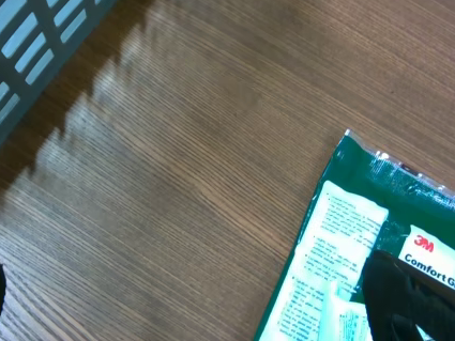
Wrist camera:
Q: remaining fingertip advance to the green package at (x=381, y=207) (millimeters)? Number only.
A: 148
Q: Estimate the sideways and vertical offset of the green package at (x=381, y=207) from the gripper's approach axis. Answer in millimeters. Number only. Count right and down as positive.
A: [150, 85]
